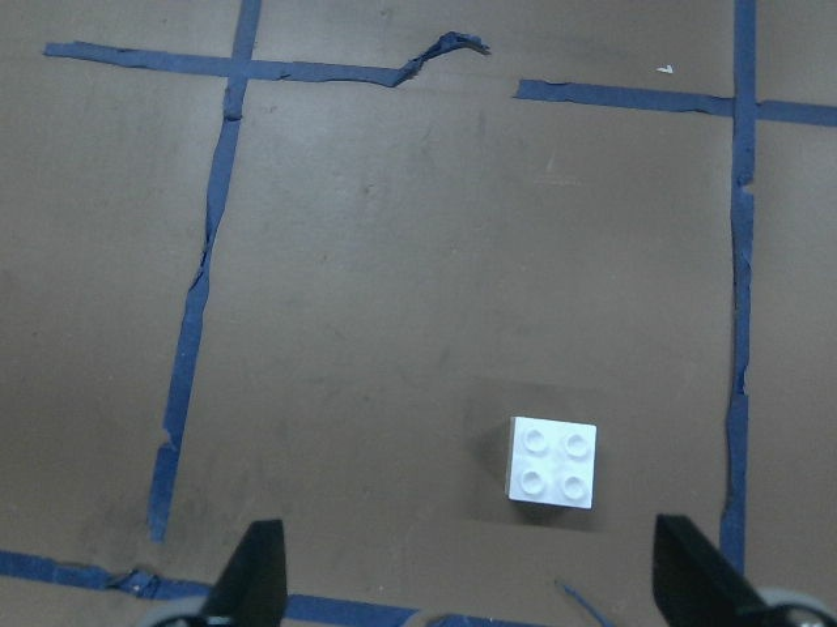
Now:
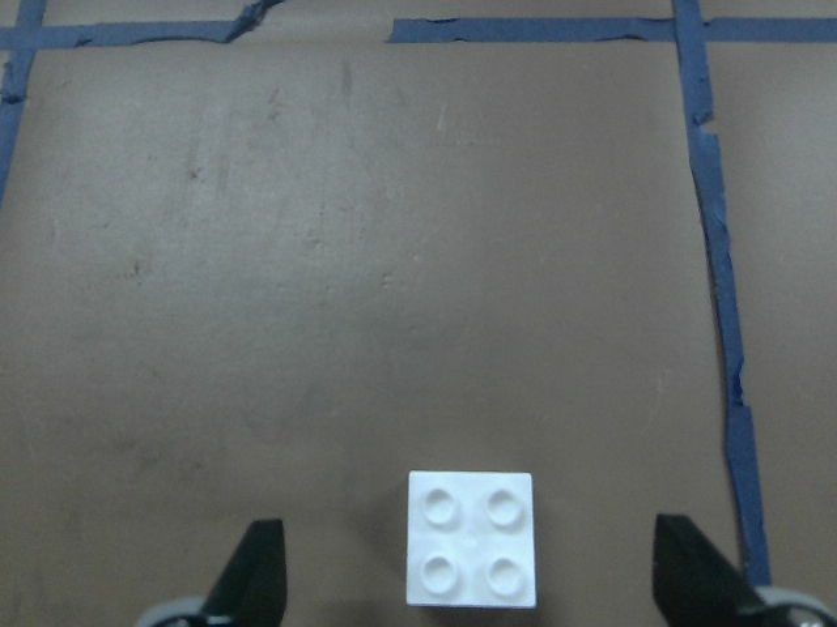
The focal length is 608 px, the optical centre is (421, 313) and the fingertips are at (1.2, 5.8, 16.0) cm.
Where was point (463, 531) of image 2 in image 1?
[549, 457]
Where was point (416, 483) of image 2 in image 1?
[520, 425]
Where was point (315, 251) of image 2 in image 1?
[452, 255]
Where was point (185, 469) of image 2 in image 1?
[357, 399]
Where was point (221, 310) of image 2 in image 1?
[384, 292]
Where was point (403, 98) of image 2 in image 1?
[523, 144]
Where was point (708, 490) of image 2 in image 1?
[710, 448]
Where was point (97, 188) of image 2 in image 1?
[296, 194]
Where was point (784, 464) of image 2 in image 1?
[765, 436]
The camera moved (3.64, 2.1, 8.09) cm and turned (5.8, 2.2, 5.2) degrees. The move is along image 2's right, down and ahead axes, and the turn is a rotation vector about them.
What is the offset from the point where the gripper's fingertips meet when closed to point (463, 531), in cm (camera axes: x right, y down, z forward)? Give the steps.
Match in image 1: (549, 457)
Lens distortion: small
With the camera's turn undone = (549, 457) rotated by (-5.8, -2.2, -5.2) degrees = (544, 511)
Shift in x = 544 - 463 = 81 px
Pixels from centre = 544 - 421 = 123 px
Depth = (focal length * move right - pixels from centre * move ahead) / shift = (608 * 3.64 - 123 * 8.09) / 81 = (2213.12 - 995.07) / 81 = 1218.05 / 81 = 15.0 cm
Right of the camera = (x - centre x) * depth / focal length = (463 - 421) * 15.0 / 608 = 1.0 cm
Down from the camera = (y - centre y) * depth / focal length = (531 - 313) * 15.0 / 608 = 5.4 cm
From the fingertips = (right, down, depth) - fingertips = (1.0, 5.4, 15.0) - (1.2, 5.8, 16.0) = (-0.2, -0.4, -1.0) cm
Is that point where the fingertips would close? yes
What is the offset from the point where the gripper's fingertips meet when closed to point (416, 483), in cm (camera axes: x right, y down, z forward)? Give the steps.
Match in image 1: (520, 425)
Lens distortion: small
With the camera's turn undone = (520, 425) rotated by (-5.8, -2.2, -5.2) degrees = (511, 480)
Shift in x = 511 - 416 = 95 px
Pixels from centre = 511 - 421 = 90 px
Depth = (focal length * move right - pixels from centre * move ahead) / shift = (608 * 3.64 - 90 * 8.09) / 95 = (2213.12 - 728.1) / 95 = 1485.02 / 95 = 15.6 cm
Right of the camera = (x - centre x) * depth / focal length = (416 - 421) * 15.6 / 608 = -0.1 cm
Down from the camera = (y - centre y) * depth / focal length = (483 - 313) * 15.6 / 608 = 4.4 cm
From the fingertips = (right, down, depth) - fingertips = (-0.1, 4.4, 15.6) - (1.2, 5.8, 16.0) = (-1.3, -1.4, -0.4) cm
Is that point where the fingertips would close? maybe
